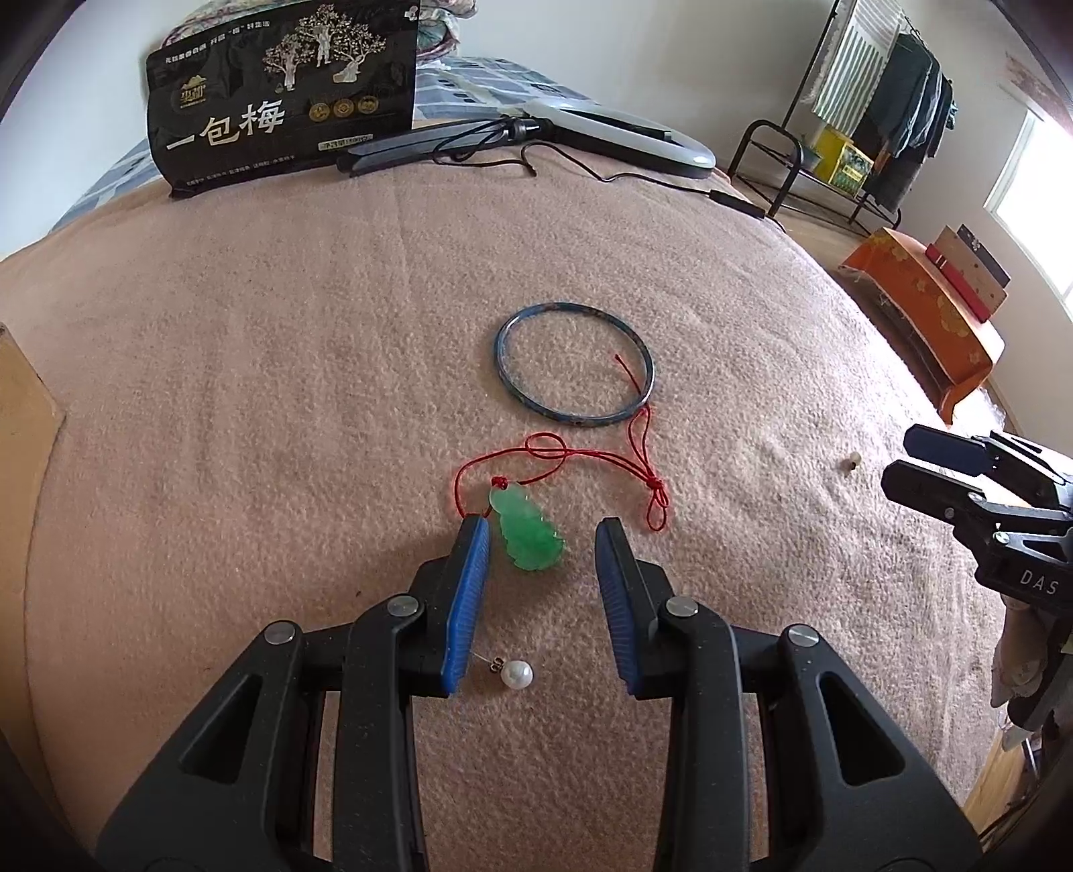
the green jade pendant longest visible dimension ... 3.1 centimetres
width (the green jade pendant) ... 1.4 centimetres
